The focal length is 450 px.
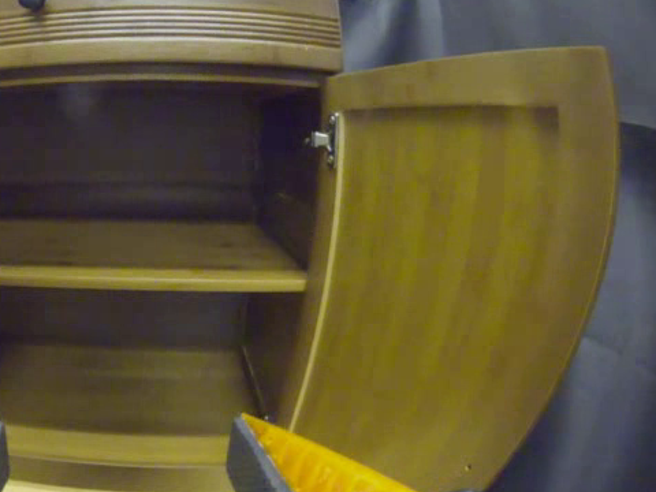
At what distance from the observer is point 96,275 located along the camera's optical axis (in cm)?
37.9

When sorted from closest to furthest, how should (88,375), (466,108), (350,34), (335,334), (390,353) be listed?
(466,108) → (390,353) → (335,334) → (88,375) → (350,34)

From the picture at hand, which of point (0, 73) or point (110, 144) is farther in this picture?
point (110, 144)

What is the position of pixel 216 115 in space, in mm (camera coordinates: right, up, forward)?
(-179, 260, 717)

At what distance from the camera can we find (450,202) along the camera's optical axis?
277 mm

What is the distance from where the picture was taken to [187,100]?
27.18 inches

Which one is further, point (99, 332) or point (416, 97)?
point (99, 332)

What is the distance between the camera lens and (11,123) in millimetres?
571

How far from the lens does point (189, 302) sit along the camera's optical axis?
794mm

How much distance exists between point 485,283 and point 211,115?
2.014 feet

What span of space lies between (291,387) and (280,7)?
0.448 meters

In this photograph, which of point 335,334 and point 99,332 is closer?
point 335,334

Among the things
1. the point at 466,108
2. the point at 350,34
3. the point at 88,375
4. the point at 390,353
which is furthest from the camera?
the point at 350,34

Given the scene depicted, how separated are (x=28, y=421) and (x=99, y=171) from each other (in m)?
0.490

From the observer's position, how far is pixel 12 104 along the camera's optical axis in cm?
56.3

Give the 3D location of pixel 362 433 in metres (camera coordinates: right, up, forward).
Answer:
(0.046, -0.176, 0.349)

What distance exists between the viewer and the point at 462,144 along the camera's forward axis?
260 millimetres

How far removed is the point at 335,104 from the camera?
1.270 ft

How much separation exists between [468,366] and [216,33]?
356 millimetres

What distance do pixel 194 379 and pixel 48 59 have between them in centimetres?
61.2

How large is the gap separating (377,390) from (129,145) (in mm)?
602

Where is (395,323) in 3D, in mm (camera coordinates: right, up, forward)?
(55, -64, 330)

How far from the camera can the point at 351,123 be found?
1.221 feet
